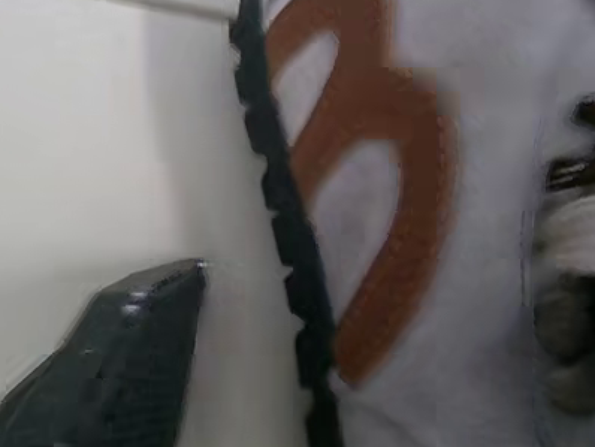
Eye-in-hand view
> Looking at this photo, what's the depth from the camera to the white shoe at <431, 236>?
0.080 m or so.
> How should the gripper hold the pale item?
gently but firmly, without crushing it
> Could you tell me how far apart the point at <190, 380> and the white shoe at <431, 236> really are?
The distance is about 0.045 m.
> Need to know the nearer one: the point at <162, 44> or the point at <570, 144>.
The point at <570, 144> is in front.
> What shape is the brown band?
It is curved, with arching loops.
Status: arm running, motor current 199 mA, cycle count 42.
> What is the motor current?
199 mA
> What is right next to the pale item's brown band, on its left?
a black notched strip
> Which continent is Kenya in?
Africa
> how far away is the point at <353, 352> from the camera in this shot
About 0.089 m from the camera.
